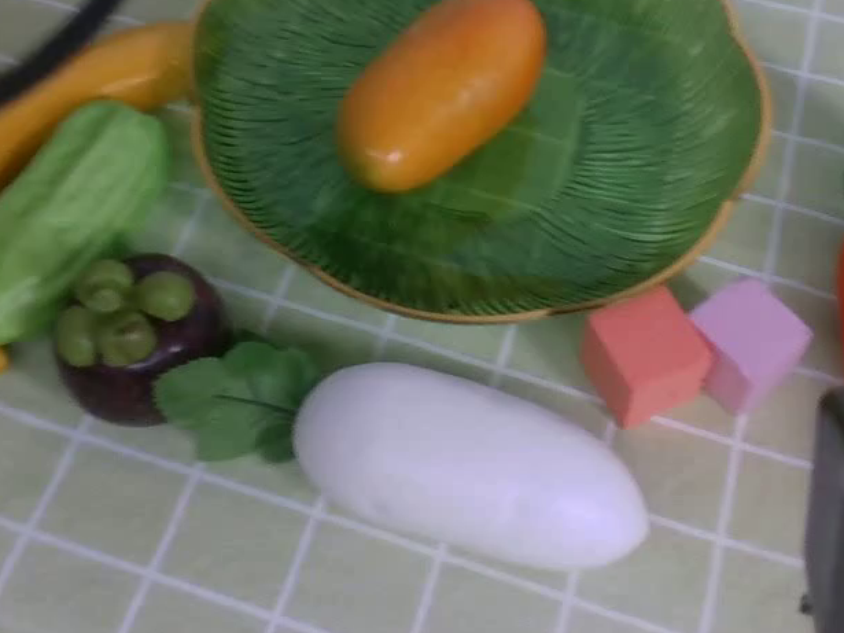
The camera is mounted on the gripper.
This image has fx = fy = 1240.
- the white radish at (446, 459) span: 12.8 cm
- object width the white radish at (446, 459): 5.4 cm
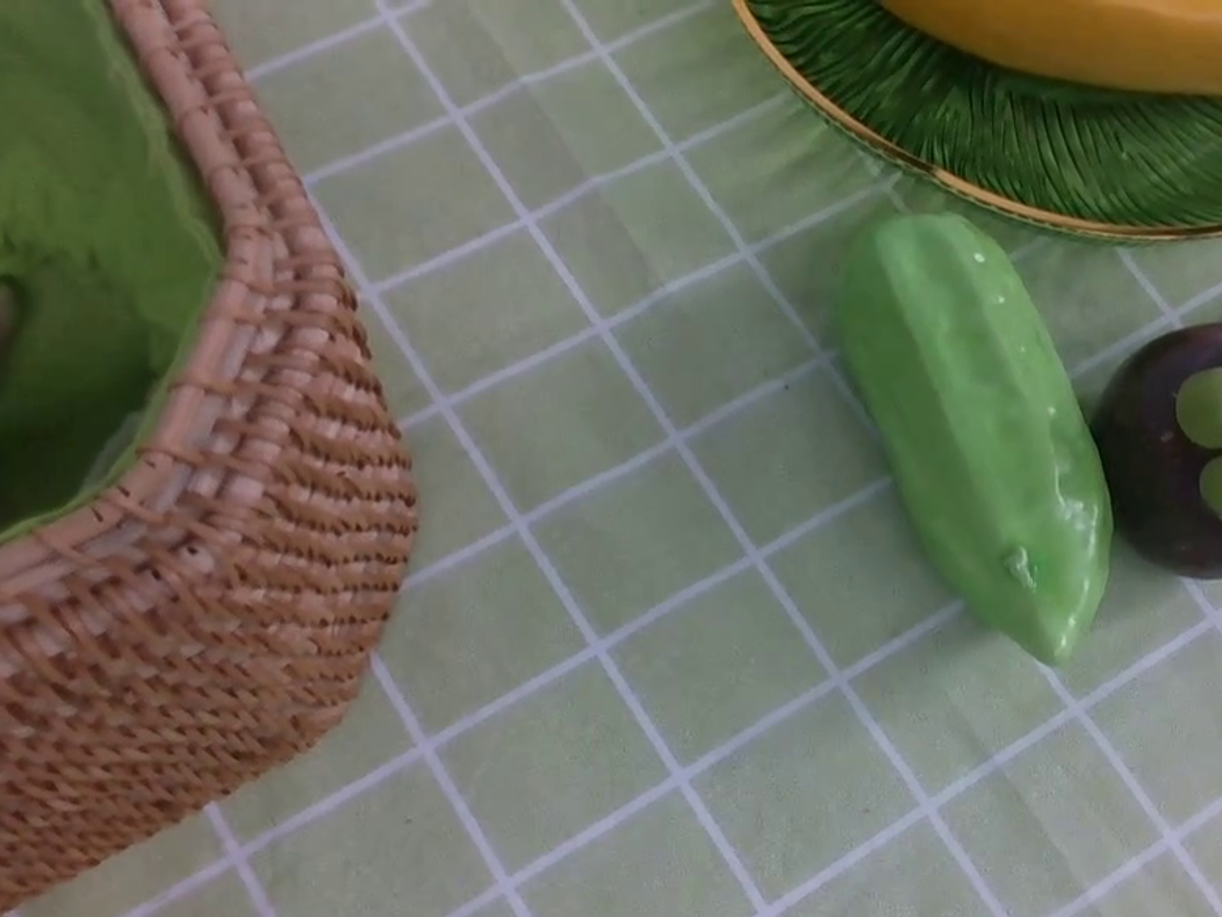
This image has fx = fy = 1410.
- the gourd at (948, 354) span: 11.8 cm
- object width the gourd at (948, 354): 4.8 cm
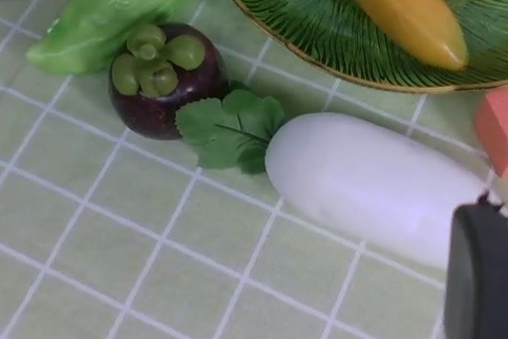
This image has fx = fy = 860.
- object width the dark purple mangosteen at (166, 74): 6.3 cm
